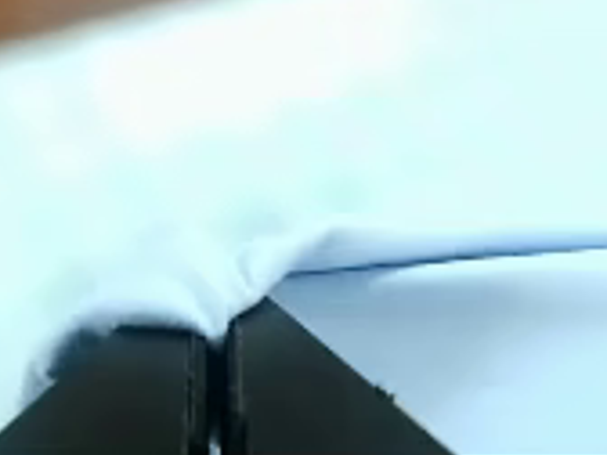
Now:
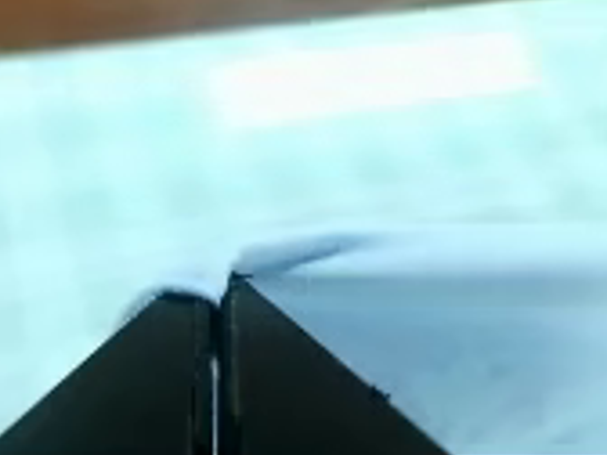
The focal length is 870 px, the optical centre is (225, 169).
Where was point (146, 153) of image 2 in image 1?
out of view
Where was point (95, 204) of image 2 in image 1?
out of view
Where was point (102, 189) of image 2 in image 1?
out of view
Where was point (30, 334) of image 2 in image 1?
out of view
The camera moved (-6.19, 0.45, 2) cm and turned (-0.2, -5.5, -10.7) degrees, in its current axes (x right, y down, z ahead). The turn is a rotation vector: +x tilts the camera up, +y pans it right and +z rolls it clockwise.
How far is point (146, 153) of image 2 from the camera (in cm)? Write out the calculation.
Match in image 1: out of view, so can't triangulate
Depth ≈ 64.1 cm
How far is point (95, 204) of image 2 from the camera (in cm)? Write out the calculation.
Match in image 1: out of view, so can't triangulate
Depth ≈ 61.2 cm
